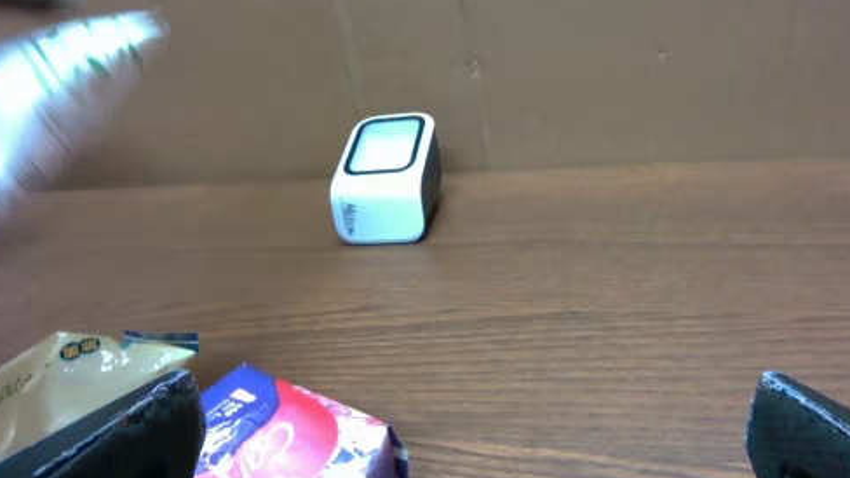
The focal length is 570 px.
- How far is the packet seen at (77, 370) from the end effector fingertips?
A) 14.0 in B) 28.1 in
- A
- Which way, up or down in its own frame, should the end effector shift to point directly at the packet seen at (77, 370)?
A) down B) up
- A
